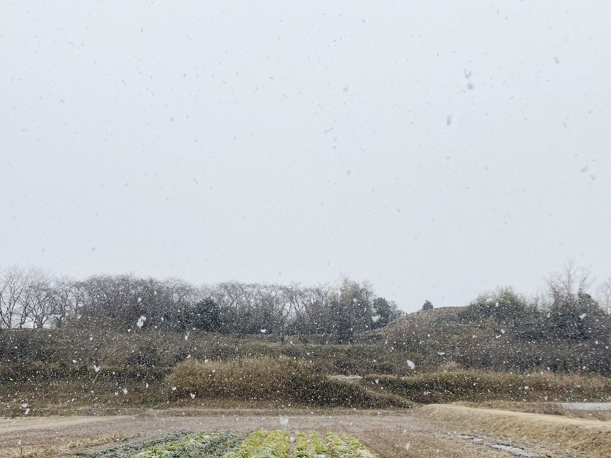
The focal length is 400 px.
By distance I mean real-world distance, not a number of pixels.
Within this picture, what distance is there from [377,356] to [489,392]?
13149 millimetres

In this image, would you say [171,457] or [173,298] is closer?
[171,457]

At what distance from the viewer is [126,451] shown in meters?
12.8

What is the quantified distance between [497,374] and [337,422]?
61.8 feet

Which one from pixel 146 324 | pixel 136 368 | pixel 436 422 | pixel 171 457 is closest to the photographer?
pixel 171 457

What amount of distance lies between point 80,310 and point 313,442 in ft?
181

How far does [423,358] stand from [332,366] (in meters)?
11.0

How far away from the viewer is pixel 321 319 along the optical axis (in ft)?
191

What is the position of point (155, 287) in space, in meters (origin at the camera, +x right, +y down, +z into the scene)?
(-22.28, 8.82, 59.82)

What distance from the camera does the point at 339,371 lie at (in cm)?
4065

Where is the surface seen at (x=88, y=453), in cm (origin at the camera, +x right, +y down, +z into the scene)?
(-686, 713, 1266)

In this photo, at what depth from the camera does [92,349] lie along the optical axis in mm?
43024

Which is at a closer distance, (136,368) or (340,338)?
(136,368)

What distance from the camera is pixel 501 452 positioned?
44.1 feet

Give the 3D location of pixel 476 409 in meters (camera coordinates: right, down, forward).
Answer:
(10.77, 11.44, 25.33)

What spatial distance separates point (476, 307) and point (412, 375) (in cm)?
2540

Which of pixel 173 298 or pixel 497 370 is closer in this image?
pixel 497 370

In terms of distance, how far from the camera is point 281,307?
205ft

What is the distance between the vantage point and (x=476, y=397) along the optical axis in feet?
110

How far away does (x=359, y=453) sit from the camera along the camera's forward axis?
12.7 metres

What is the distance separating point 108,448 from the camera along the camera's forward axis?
13.3 m

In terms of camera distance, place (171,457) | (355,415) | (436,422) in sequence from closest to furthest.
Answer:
(171,457), (436,422), (355,415)

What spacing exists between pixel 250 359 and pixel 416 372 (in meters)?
17.3
